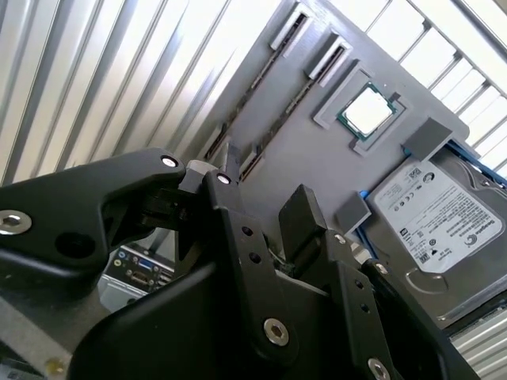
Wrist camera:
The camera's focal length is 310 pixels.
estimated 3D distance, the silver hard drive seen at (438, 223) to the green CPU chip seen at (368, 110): 10 centimeters.
